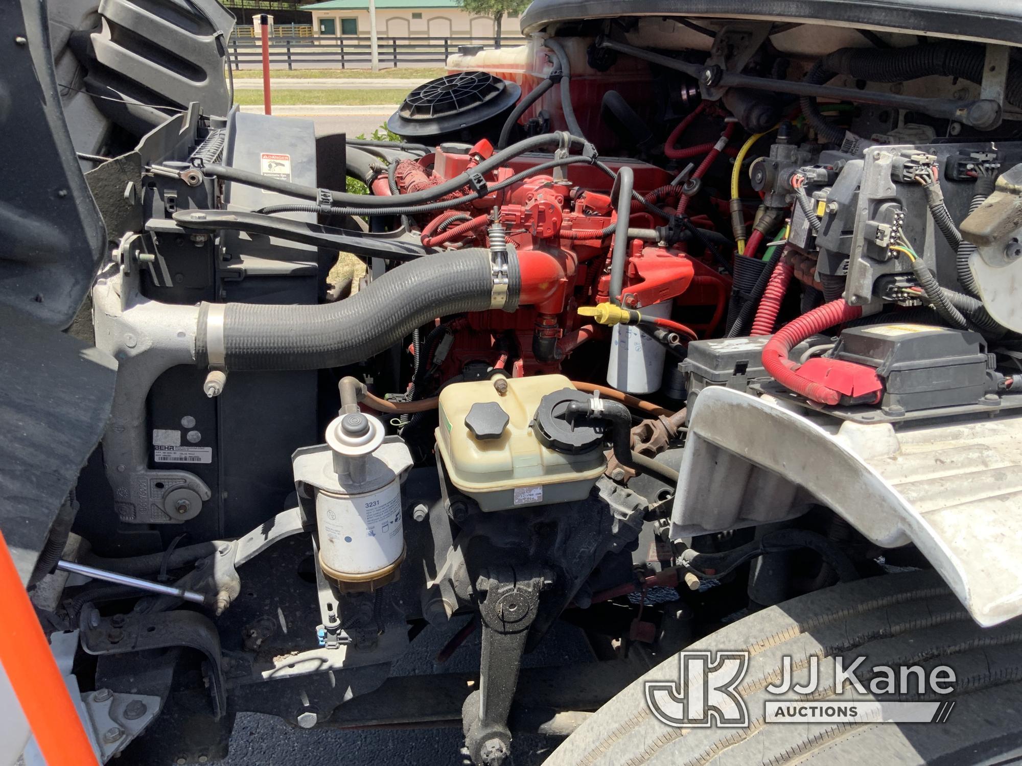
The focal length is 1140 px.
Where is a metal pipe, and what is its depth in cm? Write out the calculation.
Pixel: (131, 581)
Edges: (57, 564), (204, 599)
Span in the image = sqrt((204 - 57)^2 + (599 - 564)^2) = 151 px
Physical span ≈ 20.3 cm
Distance from the camera = focal length * physical span / span in the image = 1140 * 20.3 / 151 = 153.3 cm
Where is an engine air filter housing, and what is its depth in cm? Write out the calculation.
Pixel: (455, 108)
Edges: (386, 123), (520, 93)
Span in the image = sqrt((520 - 386)^2 + (123 - 93)^2) = 137 px
Physical span ≈ 31.9 cm
Distance from the camera = focal length * physical span / span in the image = 1140 * 31.9 / 137 = 265.4 cm
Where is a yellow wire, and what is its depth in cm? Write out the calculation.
Pixel: (739, 171)
Edges: (738, 253), (752, 135)
Span in the image = sqrt((752 - 738)^2 + (253 - 135)^2) = 119 px
Physical span ≈ 19.5 cm
Distance from the camera = focal length * physical span / span in the image = 1140 * 19.5 / 119 = 186.8 cm
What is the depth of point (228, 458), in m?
1.67
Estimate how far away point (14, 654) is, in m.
1.01
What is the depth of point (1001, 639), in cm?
136.1
